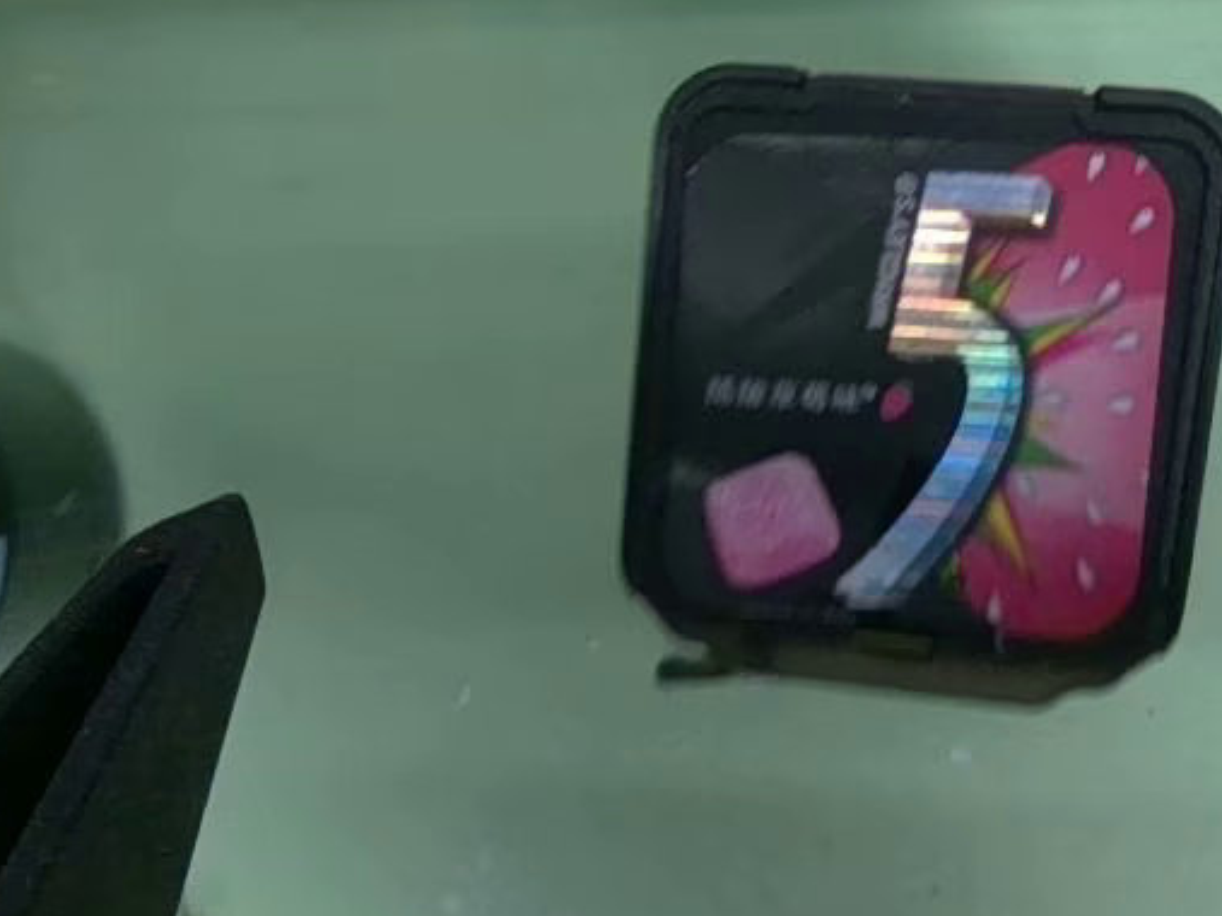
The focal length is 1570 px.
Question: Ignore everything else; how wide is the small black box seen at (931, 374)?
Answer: About 41 mm.

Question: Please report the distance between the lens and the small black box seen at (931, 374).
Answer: About 111 mm.

